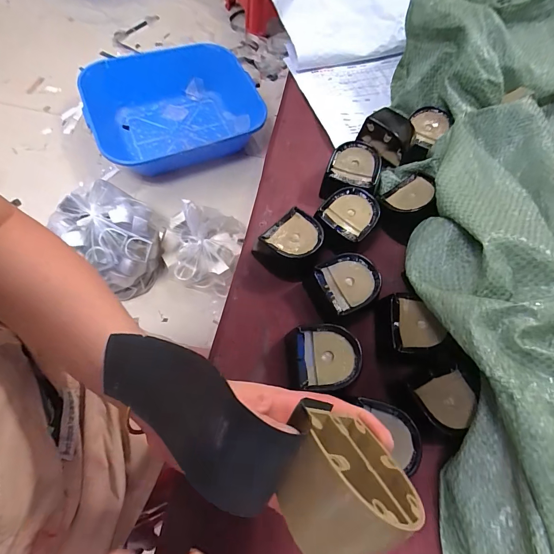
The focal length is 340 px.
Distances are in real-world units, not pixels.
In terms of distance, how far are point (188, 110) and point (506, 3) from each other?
1.158 metres

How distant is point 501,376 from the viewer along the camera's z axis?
216 mm

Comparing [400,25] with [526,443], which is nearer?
[526,443]

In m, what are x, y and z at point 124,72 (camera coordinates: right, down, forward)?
(-0.591, -0.794, 1.320)

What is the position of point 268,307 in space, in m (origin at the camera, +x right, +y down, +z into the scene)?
(-0.009, 0.031, 0.347)

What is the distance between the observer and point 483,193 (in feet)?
0.974

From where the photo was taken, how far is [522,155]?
342 millimetres

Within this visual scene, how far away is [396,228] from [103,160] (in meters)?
1.243

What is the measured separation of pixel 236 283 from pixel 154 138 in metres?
1.180

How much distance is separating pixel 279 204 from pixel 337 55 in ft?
0.881

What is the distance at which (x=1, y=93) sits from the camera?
1.380 m

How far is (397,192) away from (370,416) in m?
0.251

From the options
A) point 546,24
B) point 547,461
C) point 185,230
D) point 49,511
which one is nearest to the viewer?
point 547,461

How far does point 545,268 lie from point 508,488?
0.158 metres

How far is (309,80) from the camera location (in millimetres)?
500

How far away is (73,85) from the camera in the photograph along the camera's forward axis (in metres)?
1.399

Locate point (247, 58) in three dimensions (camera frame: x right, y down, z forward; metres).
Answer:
(-0.133, -0.972, 1.514)

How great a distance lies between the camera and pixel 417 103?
0.450m

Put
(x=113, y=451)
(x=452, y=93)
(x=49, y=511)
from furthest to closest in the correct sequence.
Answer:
(x=452, y=93)
(x=113, y=451)
(x=49, y=511)

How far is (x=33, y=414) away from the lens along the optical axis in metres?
0.299

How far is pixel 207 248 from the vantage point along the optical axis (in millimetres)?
1003

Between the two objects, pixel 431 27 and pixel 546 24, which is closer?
pixel 431 27
